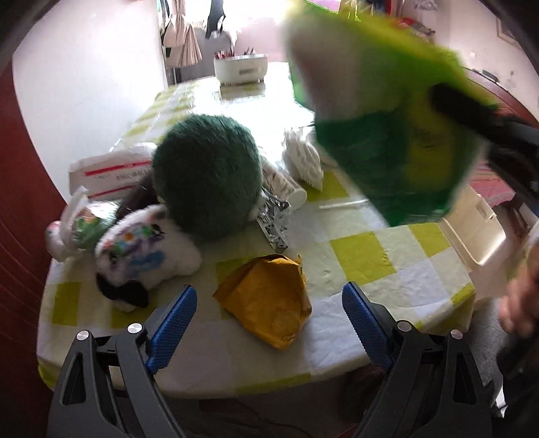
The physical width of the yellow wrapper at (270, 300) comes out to 64 mm.
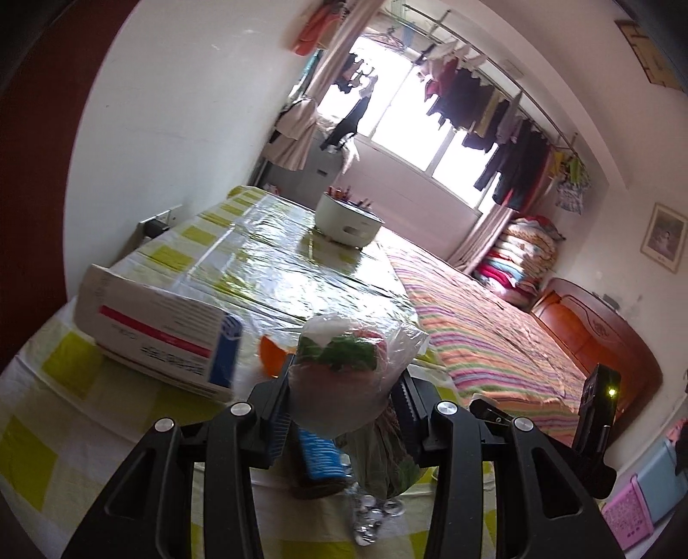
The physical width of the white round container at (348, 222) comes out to 123 mm.
